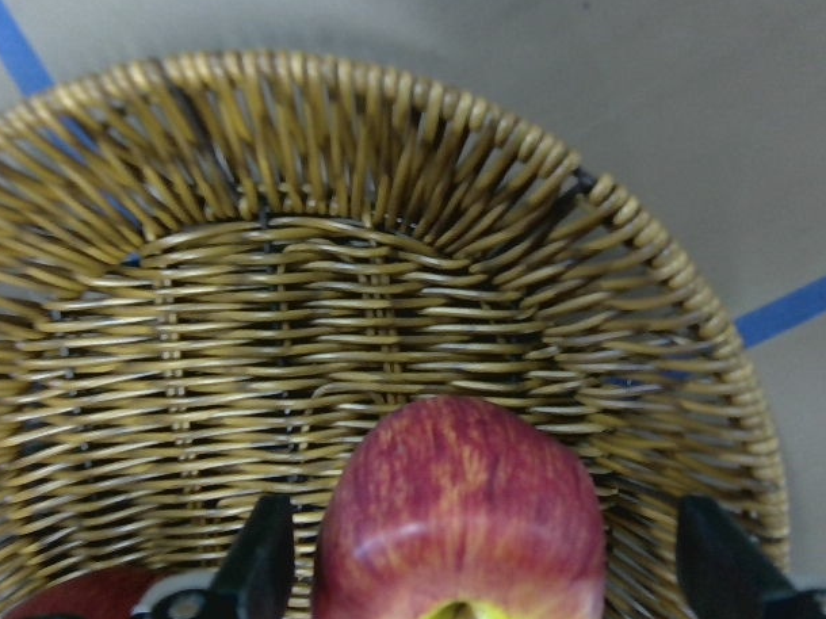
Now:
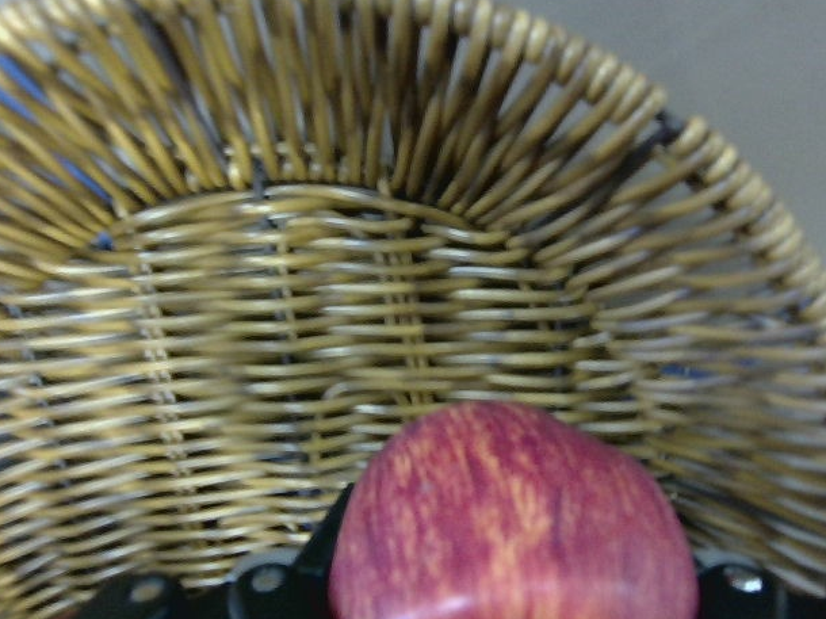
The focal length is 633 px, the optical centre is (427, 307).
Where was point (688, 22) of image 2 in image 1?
[618, 88]
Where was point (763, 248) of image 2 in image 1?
[665, 278]
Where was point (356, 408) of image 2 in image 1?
[340, 406]
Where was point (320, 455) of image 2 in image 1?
[307, 445]
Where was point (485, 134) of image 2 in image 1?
[445, 182]
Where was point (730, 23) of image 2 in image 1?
[653, 90]
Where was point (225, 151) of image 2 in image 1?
[237, 188]
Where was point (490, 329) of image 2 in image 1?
[456, 341]
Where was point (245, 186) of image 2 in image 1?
[252, 217]
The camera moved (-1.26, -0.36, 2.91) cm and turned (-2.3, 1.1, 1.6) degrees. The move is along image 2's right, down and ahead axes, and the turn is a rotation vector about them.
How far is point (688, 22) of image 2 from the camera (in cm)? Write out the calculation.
In image 1: (618, 88)
Lens distortion: small
Without the rotation = (618, 88) rotated by (2.3, -1.1, -1.6) degrees = (601, 55)
Parallax in x = 601 - 688 = -87 px
Pixels from centre = 601 - 427 = 174 px
Depth = (focal length × move right - pixels from centre × move ahead) / parallax = (633 × (-1.26) - 174 × 2.91) / (-87) = (-797.58 - 506.34) / (-87) = -1303.92 / (-87) = 15.0 cm
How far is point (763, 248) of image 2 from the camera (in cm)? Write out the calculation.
In image 1: (665, 278)
Lens distortion: small
Without the rotation = (665, 278) rotated by (2.3, -1.1, -1.6) degrees = (651, 246)
Parallax in x = 651 - 763 = -112 px
Pixels from centre = 651 - 427 = 224 px
Depth = (focal length × move right - pixels from centre × move ahead) / parallax = (633 × (-1.26) - 224 × 2.91) / (-112) = (-797.58 - 651.84) / (-112) = -1449.42 / (-112) = 12.9 cm
